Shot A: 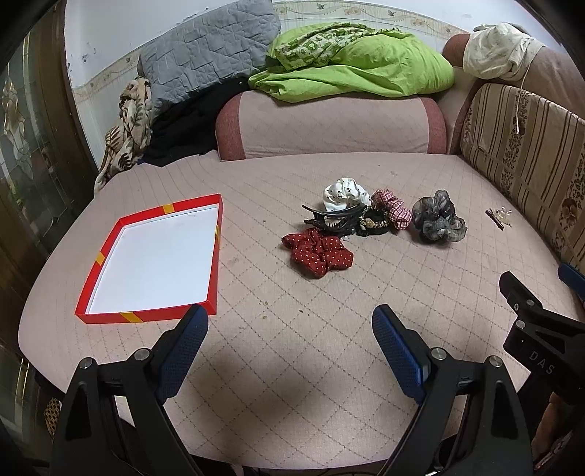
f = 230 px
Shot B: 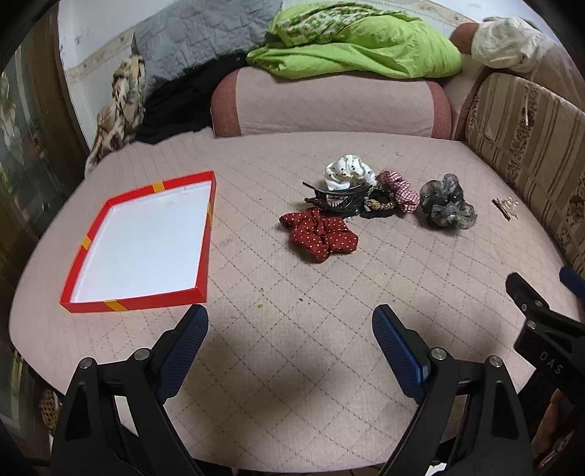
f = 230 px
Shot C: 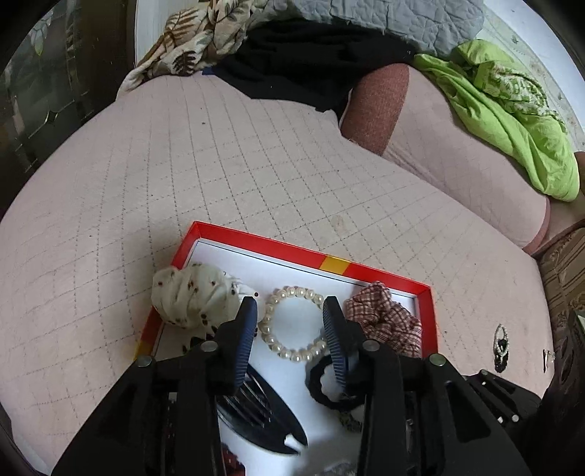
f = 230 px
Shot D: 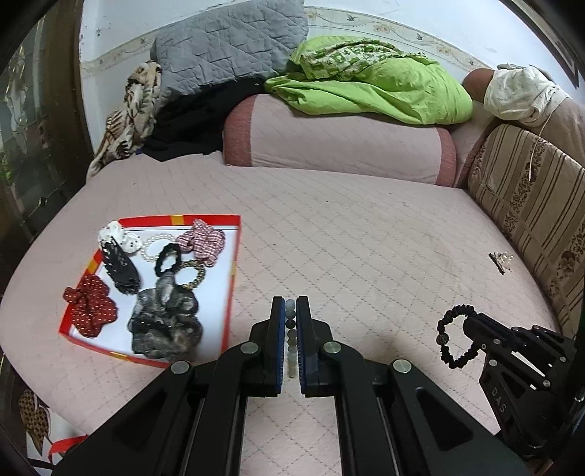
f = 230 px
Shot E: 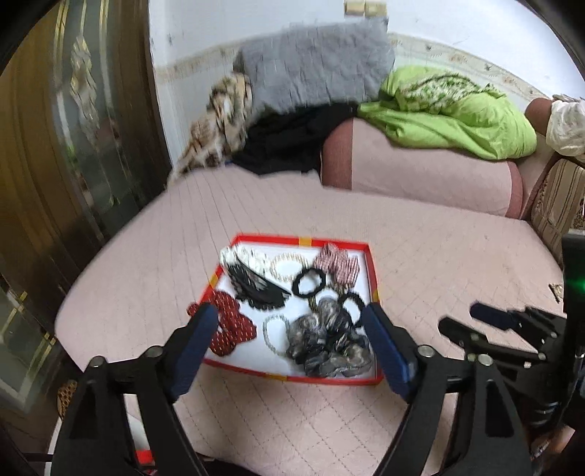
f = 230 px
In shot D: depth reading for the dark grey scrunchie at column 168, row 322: 8 in.
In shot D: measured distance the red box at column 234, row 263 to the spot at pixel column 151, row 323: 6 in.
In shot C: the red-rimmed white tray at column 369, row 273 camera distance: 8 in.
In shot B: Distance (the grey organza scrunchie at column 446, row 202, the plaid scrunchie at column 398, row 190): 3 in.
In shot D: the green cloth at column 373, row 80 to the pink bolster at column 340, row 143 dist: 10 in.
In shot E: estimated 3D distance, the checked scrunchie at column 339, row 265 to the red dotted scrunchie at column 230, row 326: 8 in.
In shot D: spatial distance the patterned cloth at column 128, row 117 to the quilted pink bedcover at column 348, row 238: 34 in.
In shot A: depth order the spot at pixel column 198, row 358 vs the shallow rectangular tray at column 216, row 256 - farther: The shallow rectangular tray at column 216, row 256.
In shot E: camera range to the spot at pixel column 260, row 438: 7 in.
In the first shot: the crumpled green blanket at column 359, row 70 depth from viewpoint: 20 in.
